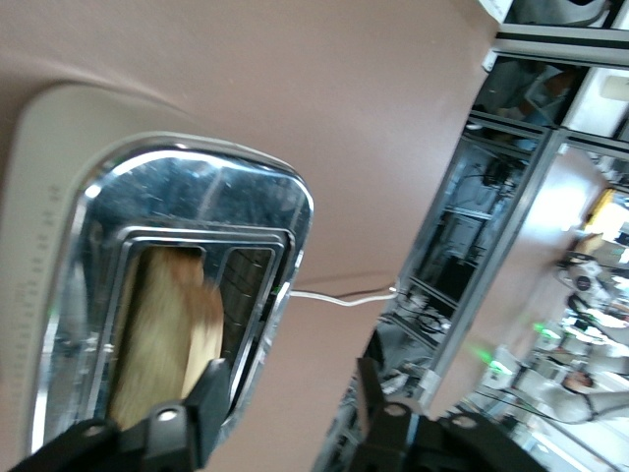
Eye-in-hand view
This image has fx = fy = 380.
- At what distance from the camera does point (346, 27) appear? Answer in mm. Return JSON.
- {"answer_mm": 434}
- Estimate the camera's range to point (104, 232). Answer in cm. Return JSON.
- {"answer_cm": 17.3}
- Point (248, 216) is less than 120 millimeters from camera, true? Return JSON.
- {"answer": false}
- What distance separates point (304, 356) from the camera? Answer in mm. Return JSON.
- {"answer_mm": 675}
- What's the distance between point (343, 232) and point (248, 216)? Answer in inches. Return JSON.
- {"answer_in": 15.1}
